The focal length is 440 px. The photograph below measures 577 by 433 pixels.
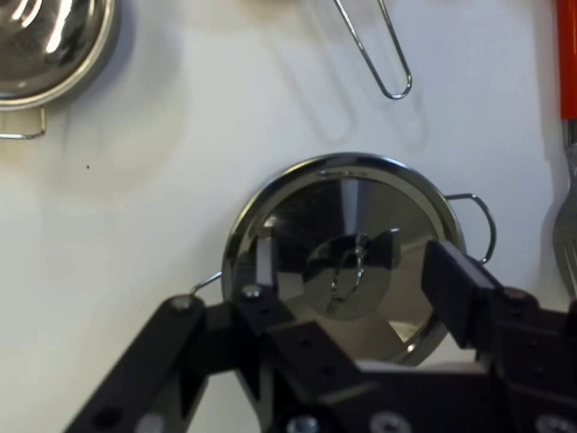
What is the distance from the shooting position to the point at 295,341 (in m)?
0.097

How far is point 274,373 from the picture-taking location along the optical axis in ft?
0.330

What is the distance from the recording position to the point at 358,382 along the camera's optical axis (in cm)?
8.5

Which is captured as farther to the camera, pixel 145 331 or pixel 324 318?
pixel 324 318

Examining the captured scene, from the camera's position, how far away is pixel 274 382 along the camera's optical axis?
102mm

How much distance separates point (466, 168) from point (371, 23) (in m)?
0.091

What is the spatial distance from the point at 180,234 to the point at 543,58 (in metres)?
0.213

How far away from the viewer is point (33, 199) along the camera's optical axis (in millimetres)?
227

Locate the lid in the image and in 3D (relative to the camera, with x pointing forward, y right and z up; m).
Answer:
[347,276], at (0.188, 0.025, -0.026)

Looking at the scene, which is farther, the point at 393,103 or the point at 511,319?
the point at 393,103

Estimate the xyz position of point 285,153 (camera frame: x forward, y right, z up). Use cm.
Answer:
(23.4, -0.2, 3.4)

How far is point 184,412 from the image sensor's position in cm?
10.5

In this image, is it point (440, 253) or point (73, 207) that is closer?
point (440, 253)

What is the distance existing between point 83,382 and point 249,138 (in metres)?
0.167

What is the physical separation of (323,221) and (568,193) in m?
0.152

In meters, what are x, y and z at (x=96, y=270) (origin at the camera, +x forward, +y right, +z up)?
(0.236, -0.105, -0.029)

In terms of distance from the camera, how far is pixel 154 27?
0.218m

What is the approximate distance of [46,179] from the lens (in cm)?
22.6
